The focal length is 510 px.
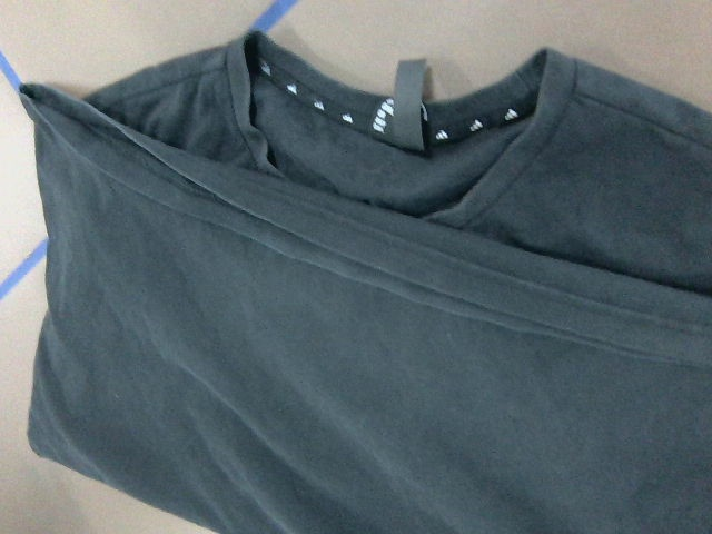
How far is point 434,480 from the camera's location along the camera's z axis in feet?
1.108

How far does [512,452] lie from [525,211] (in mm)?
153

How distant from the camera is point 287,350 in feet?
1.167

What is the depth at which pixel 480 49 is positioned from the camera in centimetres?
28.1

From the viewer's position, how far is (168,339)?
0.392 m

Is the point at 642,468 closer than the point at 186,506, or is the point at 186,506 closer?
the point at 642,468

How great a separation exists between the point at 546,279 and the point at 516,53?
0.409 ft

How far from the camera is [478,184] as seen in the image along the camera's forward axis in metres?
0.291

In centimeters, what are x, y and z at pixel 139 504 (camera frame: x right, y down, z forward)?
(-19.3, 21.2, 45.4)

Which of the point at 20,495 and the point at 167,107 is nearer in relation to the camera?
the point at 167,107

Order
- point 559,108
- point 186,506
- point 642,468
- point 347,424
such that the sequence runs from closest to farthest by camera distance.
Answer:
1. point 559,108
2. point 642,468
3. point 347,424
4. point 186,506

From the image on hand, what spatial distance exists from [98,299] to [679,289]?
0.403 m

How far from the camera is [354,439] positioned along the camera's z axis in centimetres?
35.1

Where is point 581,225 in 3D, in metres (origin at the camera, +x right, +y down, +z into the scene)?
(0.123, -0.022, 0.282)

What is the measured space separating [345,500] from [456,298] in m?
0.169

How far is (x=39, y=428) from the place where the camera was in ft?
1.539

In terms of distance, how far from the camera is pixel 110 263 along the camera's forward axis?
400mm

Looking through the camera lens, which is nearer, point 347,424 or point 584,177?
point 584,177

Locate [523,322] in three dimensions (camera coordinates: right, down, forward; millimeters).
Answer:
(97, 33, 302)

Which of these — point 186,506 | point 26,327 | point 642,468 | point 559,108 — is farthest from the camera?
point 26,327

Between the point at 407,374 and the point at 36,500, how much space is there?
423 mm

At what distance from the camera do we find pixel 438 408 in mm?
328

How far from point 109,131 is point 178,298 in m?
0.127
